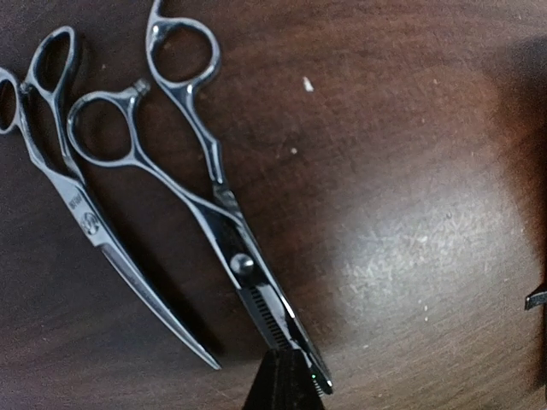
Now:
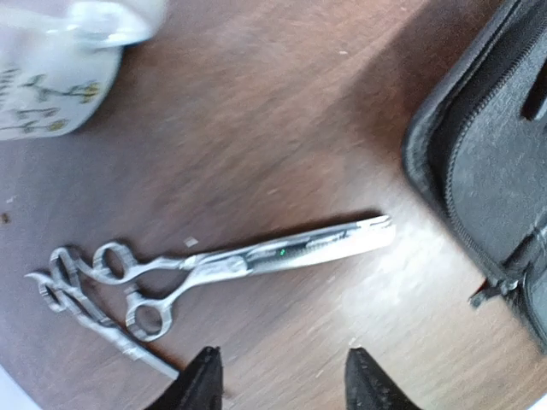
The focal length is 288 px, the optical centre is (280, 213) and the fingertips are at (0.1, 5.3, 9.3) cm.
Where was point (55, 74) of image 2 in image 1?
out of view
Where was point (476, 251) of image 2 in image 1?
out of view
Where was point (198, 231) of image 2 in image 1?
[328, 77]
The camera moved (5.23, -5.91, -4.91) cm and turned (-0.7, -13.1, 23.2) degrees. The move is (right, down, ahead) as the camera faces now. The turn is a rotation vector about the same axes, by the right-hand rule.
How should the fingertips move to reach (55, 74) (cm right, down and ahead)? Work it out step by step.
Same point in image 1: out of view, so can't triangulate
Depth by eye ≈ 7.5 cm
Right of the camera ≈ -8.3 cm
Down from the camera ≈ -5.1 cm
From the fingertips = (right, down, depth) − fingertips = (-8.3, -5.1, 7.5) − (0.1, 5.3, 9.3) = (-8.4, -10.4, -1.8) cm
Is that point where the fingertips would close? no
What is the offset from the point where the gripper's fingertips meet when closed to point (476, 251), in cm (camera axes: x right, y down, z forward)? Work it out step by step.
Same point in image 1: out of view, so can't triangulate
Depth by eye ≈ 10.2 cm
Right of the camera ≈ 8.3 cm
Down from the camera ≈ 1.6 cm
From the fingertips = (right, down, depth) − fingertips = (8.3, 1.6, 10.2) − (0.1, 5.3, 9.3) = (8.2, -3.7, 0.9) cm
Is that point where the fingertips would close? no
